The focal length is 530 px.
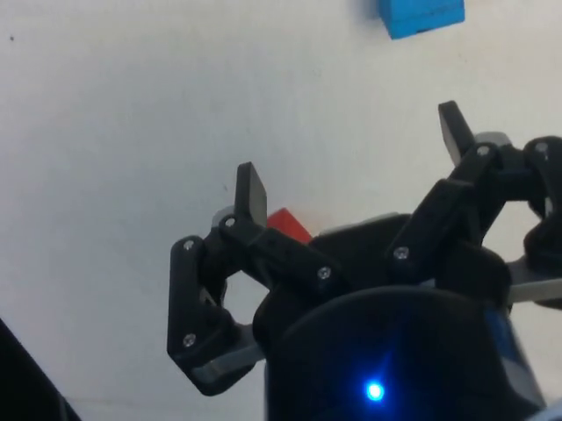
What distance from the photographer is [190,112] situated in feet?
1.482

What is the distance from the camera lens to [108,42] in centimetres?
41.4

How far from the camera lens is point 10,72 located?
0.427 m

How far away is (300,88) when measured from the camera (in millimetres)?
440

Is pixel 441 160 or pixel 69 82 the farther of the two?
pixel 441 160

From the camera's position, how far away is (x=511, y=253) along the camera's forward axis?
1.838 ft

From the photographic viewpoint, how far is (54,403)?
0.709 metres

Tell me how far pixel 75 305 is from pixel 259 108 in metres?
0.318

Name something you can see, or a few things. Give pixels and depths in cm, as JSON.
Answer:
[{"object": "red cube", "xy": [288, 224], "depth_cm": 50.3}, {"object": "blue cube", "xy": [421, 17], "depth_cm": 35.7}]

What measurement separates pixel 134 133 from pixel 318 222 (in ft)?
0.629

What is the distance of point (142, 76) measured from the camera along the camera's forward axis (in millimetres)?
432

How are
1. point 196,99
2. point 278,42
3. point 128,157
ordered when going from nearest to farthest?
point 278,42, point 196,99, point 128,157

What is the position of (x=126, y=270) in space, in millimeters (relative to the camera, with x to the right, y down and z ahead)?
(-165, 53, 564)

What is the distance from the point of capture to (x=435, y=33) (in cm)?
41.5

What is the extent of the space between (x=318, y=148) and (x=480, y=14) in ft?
0.539

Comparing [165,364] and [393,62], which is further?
[165,364]

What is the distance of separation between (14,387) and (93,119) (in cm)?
43.0

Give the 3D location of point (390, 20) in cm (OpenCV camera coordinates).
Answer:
(7.2, -13.4, 36.2)
